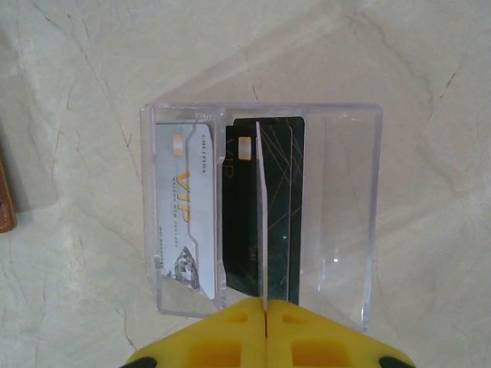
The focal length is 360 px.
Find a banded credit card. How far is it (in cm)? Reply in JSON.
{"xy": [185, 161], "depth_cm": 18.0}
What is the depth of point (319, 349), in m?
0.07
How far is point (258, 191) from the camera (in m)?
0.17
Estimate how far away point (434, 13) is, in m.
0.20
